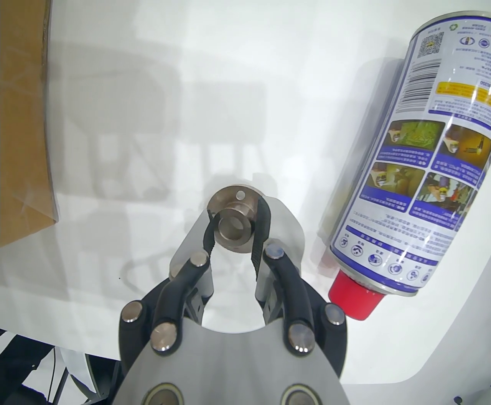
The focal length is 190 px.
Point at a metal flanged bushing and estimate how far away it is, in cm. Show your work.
Position in the image: (236, 203)
Edge pixels: (226, 248), (236, 185)
Span in the image = √((236 - 226)² + (248 - 185)²) = 64 px
Actual span ≈ 4.3 cm
Depth = focal length · actual span / span in the image = 190 · 4.3 / 64 = 12.8 cm
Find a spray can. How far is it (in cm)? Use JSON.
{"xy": [425, 169], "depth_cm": 10.1}
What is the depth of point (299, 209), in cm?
16.4
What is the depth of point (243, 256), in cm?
17.6
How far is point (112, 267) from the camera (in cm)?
17.8
